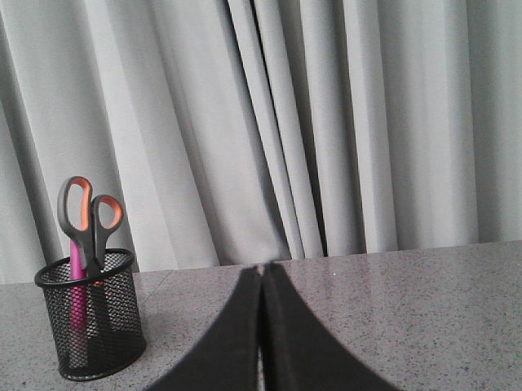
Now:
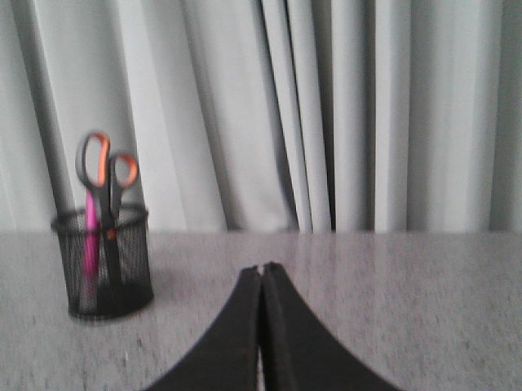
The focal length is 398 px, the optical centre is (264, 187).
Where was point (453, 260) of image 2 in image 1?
[447, 273]
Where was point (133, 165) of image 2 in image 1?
[117, 208]
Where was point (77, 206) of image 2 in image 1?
[64, 258]
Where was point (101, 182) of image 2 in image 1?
[85, 229]
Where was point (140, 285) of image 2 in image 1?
[131, 334]
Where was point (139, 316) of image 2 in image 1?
[132, 369]
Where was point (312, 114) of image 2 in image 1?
[293, 141]
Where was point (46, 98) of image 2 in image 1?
[26, 149]
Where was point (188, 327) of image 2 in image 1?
hidden
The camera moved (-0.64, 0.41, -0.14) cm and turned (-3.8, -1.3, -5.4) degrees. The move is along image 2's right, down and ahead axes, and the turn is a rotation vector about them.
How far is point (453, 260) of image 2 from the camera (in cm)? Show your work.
In image 1: (447, 273)
Lens distortion: small
With the camera's turn undone = (447, 273) rotated by (3.8, 1.3, 5.4) degrees = (448, 264)
Disparity in x = 448 - 453 = -5 px, too small to triangulate
Estimated depth ≈ 49.4 cm
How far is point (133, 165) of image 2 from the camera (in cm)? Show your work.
In image 1: (117, 208)
Lens distortion: small
With the camera's turn undone = (117, 208) rotated by (3.8, 1.3, 5.4) degrees = (127, 168)
Disparity in x = 127 - 133 = -6 px, too small to triangulate
Estimated depth ≈ 46.1 cm
